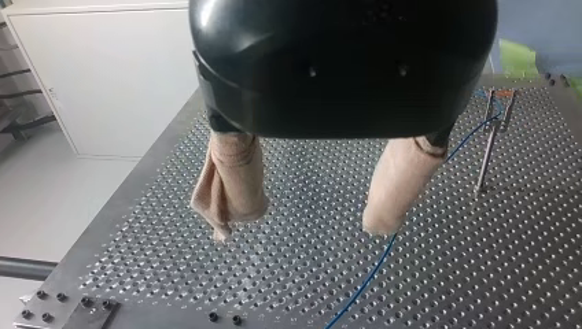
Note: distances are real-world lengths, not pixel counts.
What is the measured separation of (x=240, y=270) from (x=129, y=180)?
0.308 meters

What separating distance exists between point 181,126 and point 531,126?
673mm

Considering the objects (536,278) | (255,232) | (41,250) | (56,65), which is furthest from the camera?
(56,65)

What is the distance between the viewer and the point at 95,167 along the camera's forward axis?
1.994m

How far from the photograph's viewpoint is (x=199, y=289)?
21.25 inches

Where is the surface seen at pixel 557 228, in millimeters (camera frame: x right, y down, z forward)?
(355, 69, 567)

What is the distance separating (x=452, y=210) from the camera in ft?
2.004

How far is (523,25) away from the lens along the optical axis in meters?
1.069

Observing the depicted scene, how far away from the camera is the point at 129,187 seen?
28.40 inches

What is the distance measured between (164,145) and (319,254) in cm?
41.4

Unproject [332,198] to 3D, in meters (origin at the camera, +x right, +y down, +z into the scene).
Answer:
(0.058, 0.033, 0.655)

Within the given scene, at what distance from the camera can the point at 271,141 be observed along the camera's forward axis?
794 mm

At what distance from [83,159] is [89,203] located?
1.189ft

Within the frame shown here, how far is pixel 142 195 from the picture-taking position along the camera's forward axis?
70.3 centimetres

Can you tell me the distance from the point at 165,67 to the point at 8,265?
869mm

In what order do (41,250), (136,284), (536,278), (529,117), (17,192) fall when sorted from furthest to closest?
(17,192)
(41,250)
(529,117)
(136,284)
(536,278)

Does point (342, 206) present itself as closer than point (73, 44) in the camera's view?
Yes

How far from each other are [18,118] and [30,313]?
2.190 meters

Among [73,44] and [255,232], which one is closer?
[255,232]

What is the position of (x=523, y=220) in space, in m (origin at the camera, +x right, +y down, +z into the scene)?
(0.318, 0.059, 0.584)

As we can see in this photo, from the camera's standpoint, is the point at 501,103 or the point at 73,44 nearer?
the point at 501,103

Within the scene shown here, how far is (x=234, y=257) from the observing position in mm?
578

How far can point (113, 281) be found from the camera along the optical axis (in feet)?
1.846
